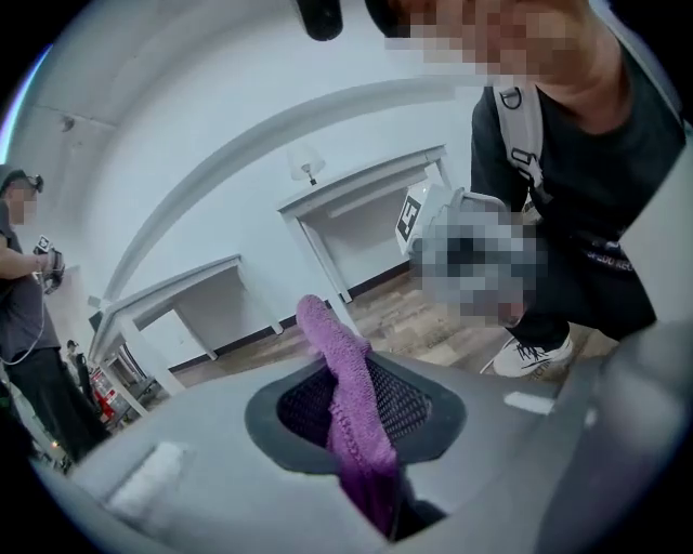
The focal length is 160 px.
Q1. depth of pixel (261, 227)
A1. Approx. 1066 millimetres.

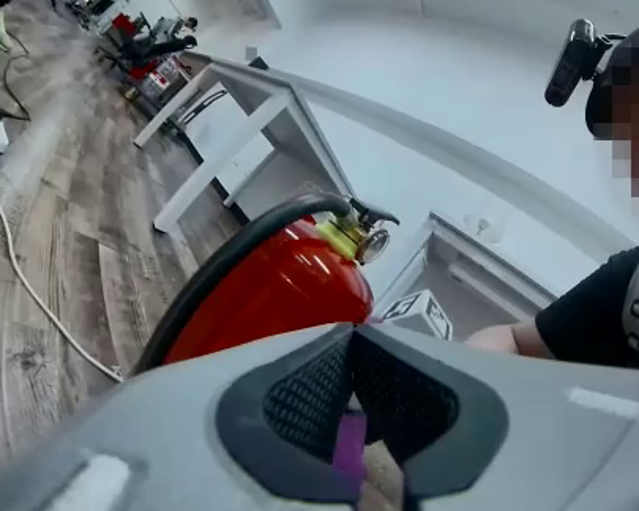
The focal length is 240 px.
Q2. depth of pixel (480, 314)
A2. Approx. 1070 millimetres.

